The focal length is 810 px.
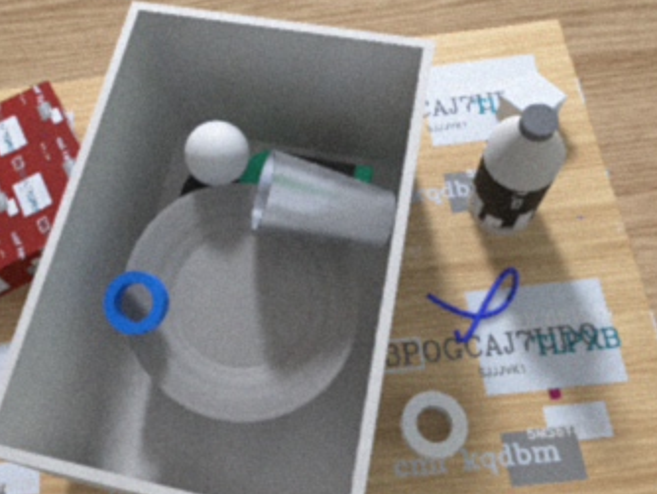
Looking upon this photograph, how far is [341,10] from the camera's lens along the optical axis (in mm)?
2030

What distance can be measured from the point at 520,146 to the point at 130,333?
0.36m

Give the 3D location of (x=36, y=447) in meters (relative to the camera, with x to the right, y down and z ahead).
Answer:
(-0.229, 0.158, 0.635)

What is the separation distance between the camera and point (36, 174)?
0.79m

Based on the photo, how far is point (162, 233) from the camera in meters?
0.69

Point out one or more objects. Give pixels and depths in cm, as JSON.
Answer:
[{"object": "bottle", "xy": [516, 170], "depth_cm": 70.9}, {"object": "ball", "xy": [217, 152], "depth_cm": 67.7}, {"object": "plate", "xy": [240, 309], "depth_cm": 69.8}]

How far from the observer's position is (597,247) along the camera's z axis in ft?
2.71

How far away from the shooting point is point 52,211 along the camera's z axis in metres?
0.78

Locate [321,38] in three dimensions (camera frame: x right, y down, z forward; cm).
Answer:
(-0.5, -17.3, 66.4)

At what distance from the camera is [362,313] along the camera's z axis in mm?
800

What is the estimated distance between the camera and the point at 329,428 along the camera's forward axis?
2.506 ft

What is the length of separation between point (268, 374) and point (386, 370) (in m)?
0.14

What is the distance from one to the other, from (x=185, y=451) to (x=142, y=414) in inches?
2.13

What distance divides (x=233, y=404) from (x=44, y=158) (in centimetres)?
33.0

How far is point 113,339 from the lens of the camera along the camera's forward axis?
2.547ft
